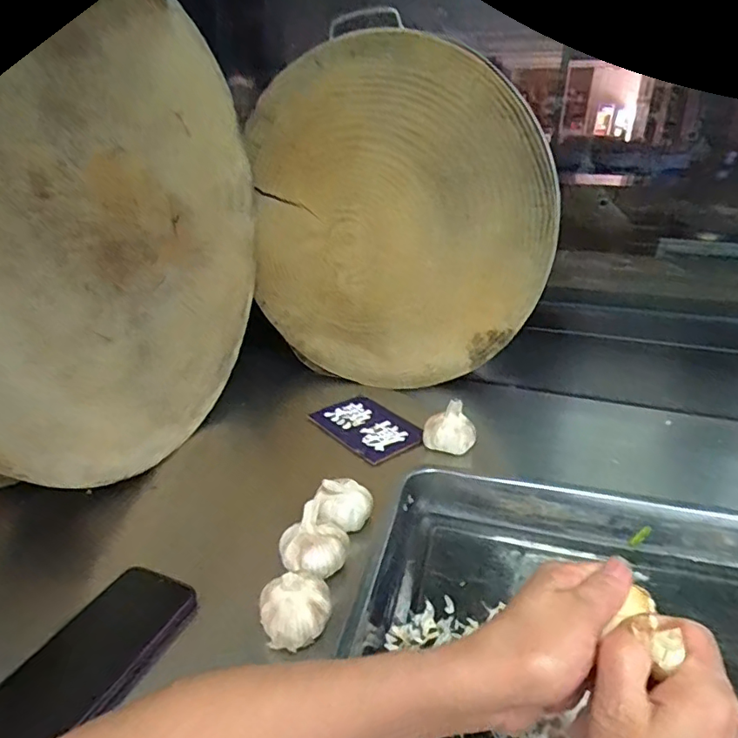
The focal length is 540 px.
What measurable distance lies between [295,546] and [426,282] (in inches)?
15.15

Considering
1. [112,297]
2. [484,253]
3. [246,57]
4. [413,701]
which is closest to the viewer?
[413,701]

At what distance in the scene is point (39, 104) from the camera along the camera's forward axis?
0.38 m

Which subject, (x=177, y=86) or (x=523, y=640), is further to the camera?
(x=177, y=86)

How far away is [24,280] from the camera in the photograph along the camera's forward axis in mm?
364

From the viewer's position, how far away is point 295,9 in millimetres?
1099

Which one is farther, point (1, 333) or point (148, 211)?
point (148, 211)

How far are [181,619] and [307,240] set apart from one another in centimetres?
48.2

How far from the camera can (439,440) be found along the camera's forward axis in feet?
2.07

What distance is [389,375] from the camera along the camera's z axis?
765mm

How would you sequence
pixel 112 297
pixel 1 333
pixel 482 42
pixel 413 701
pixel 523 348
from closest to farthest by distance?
pixel 413 701, pixel 1 333, pixel 112 297, pixel 523 348, pixel 482 42

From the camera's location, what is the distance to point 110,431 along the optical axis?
0.53 meters

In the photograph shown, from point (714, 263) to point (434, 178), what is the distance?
190.7 centimetres

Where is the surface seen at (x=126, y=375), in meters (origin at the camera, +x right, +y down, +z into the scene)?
(-0.246, 0.007, 0.543)

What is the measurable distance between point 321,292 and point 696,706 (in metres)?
0.62

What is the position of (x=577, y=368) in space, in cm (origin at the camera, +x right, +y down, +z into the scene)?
(59.0, -0.1, 151.7)

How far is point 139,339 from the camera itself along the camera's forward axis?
545mm

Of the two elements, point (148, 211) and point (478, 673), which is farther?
point (148, 211)

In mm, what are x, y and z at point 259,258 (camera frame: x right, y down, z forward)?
(-150, -151, 738)

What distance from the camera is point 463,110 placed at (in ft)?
1.93

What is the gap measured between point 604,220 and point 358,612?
1536 millimetres

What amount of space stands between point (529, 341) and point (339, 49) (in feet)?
3.46

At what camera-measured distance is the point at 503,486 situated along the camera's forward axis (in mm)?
525
